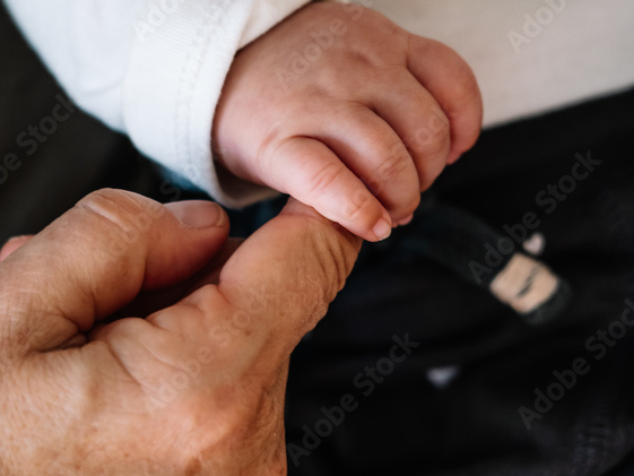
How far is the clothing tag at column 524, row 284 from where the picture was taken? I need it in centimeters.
24.6
